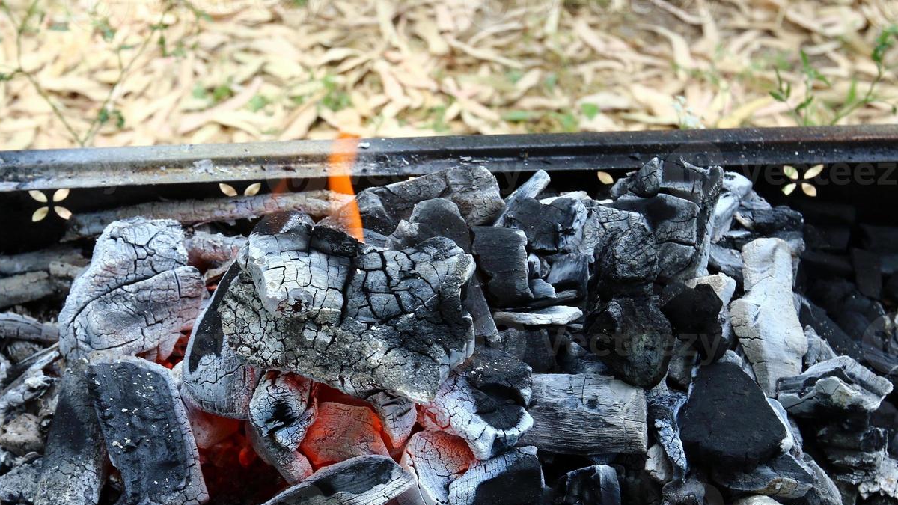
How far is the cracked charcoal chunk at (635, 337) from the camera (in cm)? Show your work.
Endpoints: (638, 297), (638, 387)
True size ≈ 18.8 cm
Size in the image = 387 - 297 = 90 px
Focal length ≈ 980 px
Distance from the camera = focal length · true size / size in the image = 980 · 18.8 / 90 = 204.7 cm
